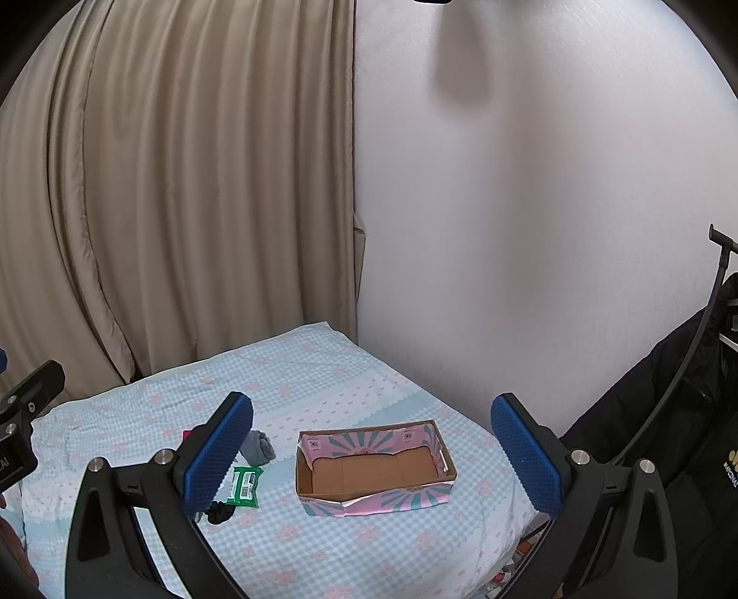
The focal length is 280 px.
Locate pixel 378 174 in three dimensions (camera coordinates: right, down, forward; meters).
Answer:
(0.035, -0.494, 0.942)

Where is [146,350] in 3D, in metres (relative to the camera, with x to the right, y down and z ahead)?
(-0.882, 0.155, 0.867)

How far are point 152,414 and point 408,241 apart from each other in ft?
3.249

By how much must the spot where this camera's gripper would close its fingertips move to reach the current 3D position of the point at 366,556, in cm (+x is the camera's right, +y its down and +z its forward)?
(-0.6, 43.1, 26.5)

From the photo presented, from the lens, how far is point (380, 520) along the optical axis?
1.540 ft

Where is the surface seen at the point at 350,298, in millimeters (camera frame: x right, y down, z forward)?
(-83, -59, 1257)

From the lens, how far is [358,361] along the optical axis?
0.960 metres

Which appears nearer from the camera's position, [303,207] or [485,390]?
[485,390]

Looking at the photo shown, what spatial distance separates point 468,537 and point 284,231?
1.125 m

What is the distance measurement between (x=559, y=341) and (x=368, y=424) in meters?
0.537

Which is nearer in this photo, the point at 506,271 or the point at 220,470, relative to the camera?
the point at 220,470

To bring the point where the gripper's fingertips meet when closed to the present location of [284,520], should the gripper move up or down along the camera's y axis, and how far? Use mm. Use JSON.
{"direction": "down", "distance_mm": 394}

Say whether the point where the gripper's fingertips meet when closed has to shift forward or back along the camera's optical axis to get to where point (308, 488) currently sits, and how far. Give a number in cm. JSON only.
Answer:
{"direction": "forward", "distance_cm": 37.6}

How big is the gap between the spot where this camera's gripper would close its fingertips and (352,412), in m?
0.672

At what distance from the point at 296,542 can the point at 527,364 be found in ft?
2.297

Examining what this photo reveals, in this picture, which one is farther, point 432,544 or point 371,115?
point 371,115

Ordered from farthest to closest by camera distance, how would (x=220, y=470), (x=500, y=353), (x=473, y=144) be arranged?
(x=500, y=353) > (x=473, y=144) > (x=220, y=470)

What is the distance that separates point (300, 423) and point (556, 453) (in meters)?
0.726

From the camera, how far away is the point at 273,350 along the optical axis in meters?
0.979

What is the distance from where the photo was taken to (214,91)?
0.653 metres

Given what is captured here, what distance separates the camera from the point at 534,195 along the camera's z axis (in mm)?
535

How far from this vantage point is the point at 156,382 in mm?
742

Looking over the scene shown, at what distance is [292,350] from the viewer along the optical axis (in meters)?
0.992

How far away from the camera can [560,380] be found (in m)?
0.595

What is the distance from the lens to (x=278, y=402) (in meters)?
0.761

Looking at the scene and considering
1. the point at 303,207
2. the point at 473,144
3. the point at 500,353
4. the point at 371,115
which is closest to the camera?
the point at 473,144

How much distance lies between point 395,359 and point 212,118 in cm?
117.8
